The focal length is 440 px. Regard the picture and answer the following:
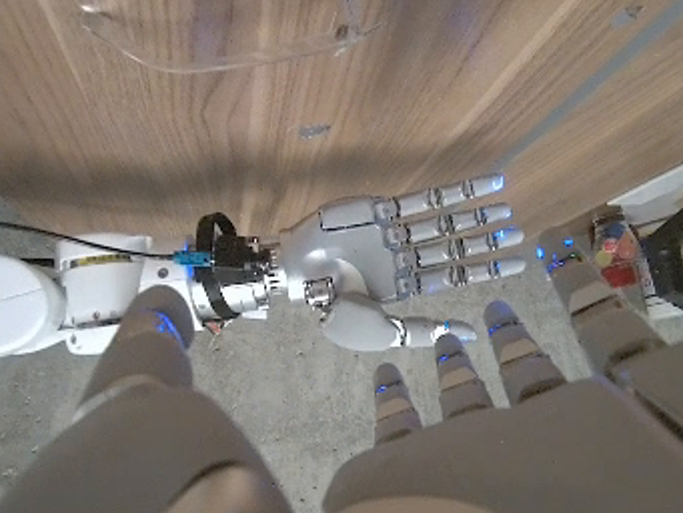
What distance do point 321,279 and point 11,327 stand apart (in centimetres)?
22.2

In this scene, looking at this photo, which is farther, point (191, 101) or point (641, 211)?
point (641, 211)

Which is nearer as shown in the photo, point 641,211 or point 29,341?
point 29,341

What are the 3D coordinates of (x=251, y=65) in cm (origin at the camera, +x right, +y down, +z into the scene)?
(-5.5, -10.8, 29.2)

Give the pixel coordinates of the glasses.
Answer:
(233, 7)

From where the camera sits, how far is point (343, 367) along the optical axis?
772 mm

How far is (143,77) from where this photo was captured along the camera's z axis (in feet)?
0.979

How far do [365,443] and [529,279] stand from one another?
477 mm

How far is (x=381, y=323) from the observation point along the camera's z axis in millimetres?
360

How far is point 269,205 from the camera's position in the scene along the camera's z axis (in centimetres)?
51.3

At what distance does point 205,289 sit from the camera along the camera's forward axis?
14.28 inches

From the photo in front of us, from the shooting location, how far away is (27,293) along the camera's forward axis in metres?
0.335

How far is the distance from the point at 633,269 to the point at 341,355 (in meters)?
0.639

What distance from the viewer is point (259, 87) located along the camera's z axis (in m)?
0.318

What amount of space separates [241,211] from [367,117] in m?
0.216

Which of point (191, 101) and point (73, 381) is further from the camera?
point (73, 381)

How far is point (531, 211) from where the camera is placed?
0.632 metres

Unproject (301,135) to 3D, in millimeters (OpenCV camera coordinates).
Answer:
(-31, -90, 379)
